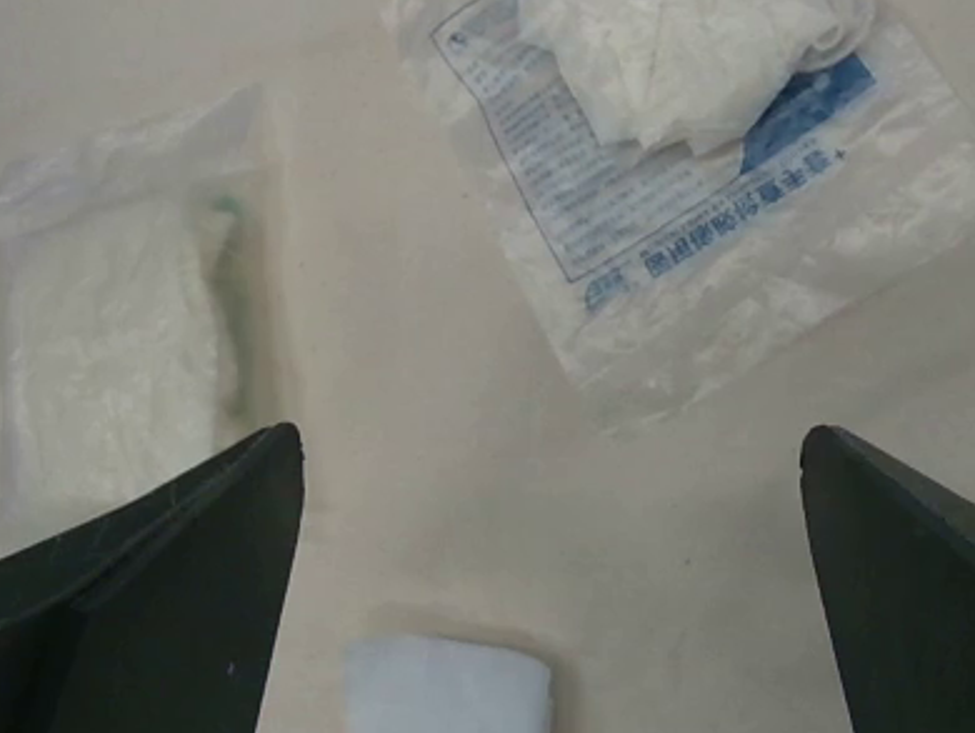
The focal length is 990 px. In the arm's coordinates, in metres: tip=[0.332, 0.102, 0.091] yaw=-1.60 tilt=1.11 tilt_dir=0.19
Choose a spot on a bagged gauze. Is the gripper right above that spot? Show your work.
Bagged gauze: at (126, 231)
Spot straight below the gripper: (692, 470)
Gap right in the picture ≈ -0.152 m
Gap up in the picture ≈ 0.068 m
Picture right, in the arm's axes = (cos(yaw), sin(yaw)) = (cos(-1.60), sin(-1.60)) = (-0.029, -1.000)
Picture up, in the arm's axes = (-sin(yaw), cos(yaw)) = (1.000, -0.029)
Move = gap right * picture right + gap up * picture up = -0.152 * (-0.029, -1.000) + 0.068 * (1.000, -0.029) = (0.072, 0.150) m
Goal = tip + move = (0.332, 0.102) + (0.072, 0.150) = (0.404, 0.252) m
Distance to move = sqrt(0.072^2 + 0.150^2) = 0.166 m
Lined up (within 0.02 m)? 0.166 >= 0.02, so no
